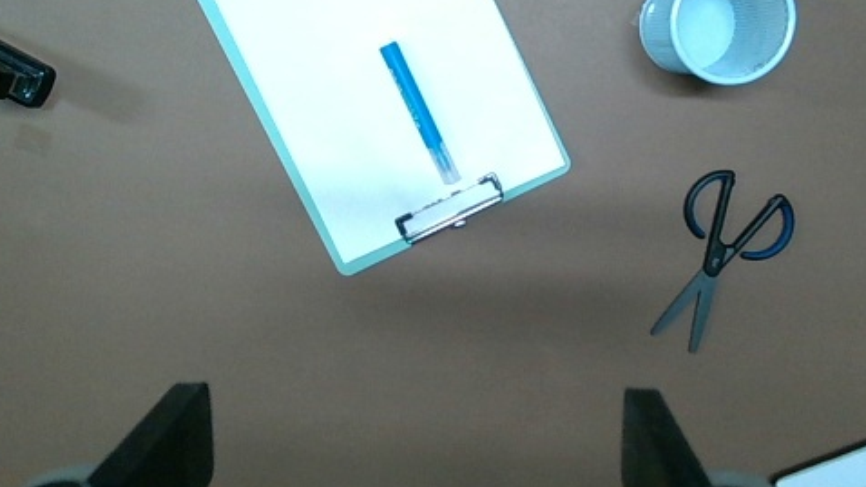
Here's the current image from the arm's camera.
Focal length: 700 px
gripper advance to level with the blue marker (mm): 428
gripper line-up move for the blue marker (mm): 32 left and 44 up
